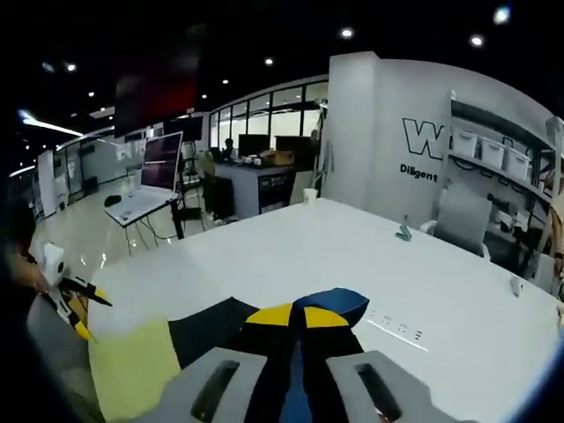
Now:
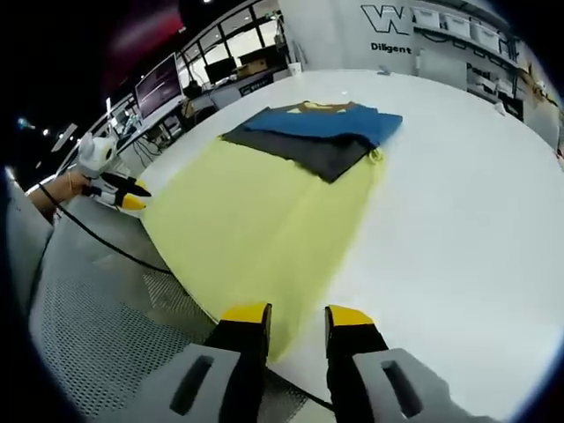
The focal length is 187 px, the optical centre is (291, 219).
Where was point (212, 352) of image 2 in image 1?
on the gripper
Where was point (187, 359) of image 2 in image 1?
on the gripper
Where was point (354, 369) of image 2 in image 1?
on the gripper
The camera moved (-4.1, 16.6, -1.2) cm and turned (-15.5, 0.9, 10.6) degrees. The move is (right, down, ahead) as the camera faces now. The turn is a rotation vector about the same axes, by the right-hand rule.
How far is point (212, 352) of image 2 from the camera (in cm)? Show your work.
In image 1: it moves with the camera, so can't triangulate
Estimated depth: about 5.1 cm
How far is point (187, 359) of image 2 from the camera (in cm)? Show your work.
In image 1: it moves with the camera, so can't triangulate
Estimated depth: about 4.4 cm
